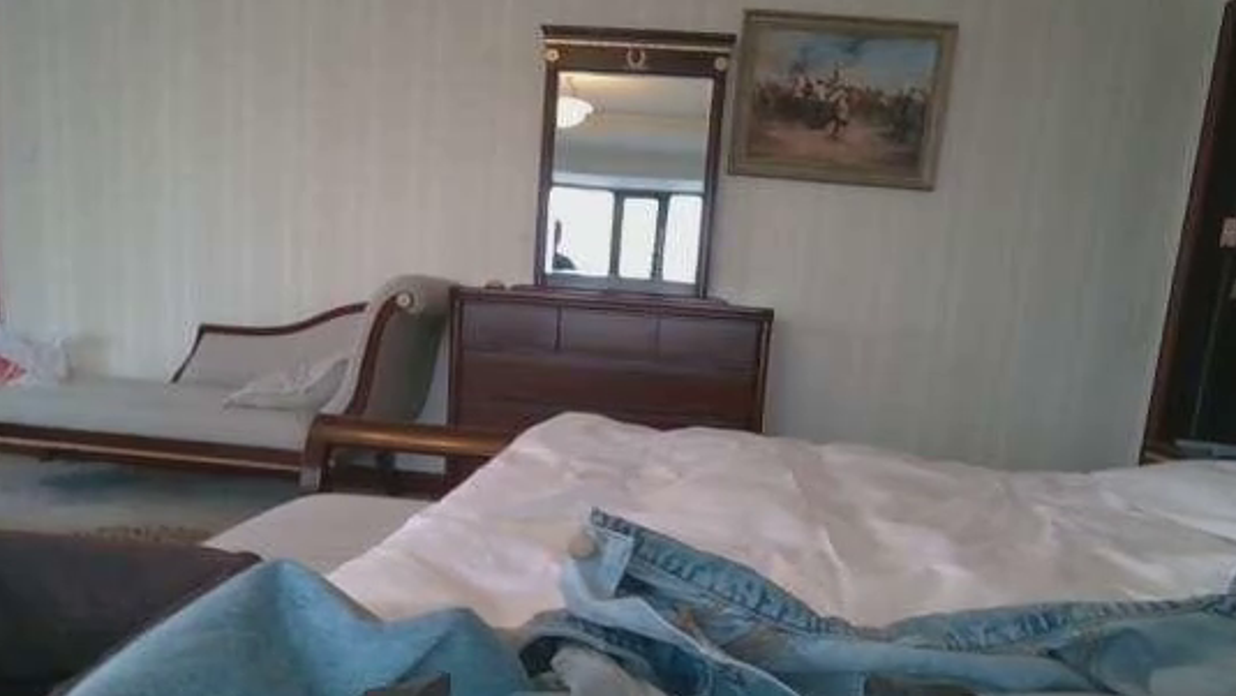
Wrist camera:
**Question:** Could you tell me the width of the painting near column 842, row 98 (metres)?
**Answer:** about 0.78 m

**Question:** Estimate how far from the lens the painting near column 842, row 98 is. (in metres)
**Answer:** about 3.49 m

